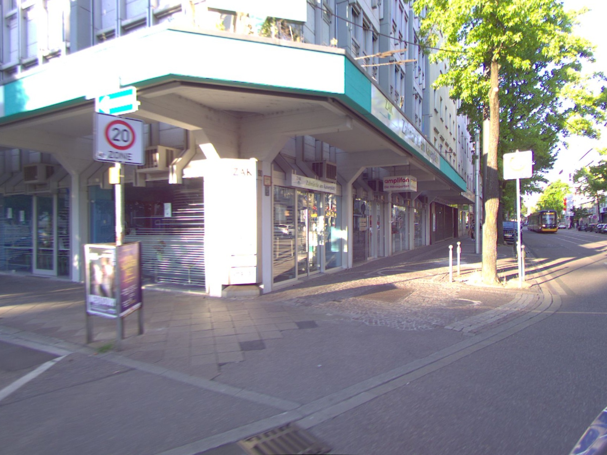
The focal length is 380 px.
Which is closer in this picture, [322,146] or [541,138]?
[322,146]

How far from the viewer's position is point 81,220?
964cm

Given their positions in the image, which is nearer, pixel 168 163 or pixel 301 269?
pixel 168 163

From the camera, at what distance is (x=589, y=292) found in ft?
26.7

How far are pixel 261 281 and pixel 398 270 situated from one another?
501 centimetres

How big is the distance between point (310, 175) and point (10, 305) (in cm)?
677

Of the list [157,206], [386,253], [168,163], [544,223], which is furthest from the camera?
[544,223]

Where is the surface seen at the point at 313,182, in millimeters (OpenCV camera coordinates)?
(257, -1111, 9597)

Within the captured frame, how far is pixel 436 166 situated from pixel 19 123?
39.4 ft

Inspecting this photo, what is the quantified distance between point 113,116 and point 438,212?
2512cm

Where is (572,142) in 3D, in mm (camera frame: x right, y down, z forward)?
(17580, -5333, 24083)

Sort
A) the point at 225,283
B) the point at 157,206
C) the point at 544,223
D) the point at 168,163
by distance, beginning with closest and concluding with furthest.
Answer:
1. the point at 225,283
2. the point at 168,163
3. the point at 157,206
4. the point at 544,223

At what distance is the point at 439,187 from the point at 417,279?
11206mm

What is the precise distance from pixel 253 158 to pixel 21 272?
339 inches

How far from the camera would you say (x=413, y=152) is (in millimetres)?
10906

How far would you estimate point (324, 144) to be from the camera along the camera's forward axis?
459 inches

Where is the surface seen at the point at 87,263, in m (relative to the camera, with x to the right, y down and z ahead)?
(-2.78, 0.45, 4.95)

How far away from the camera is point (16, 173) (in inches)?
462

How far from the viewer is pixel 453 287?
851cm

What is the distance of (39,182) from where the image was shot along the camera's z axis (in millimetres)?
10822

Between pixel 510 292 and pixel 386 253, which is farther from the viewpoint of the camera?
pixel 386 253

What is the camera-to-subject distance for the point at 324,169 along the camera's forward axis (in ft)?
32.9

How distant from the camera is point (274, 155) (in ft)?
25.6
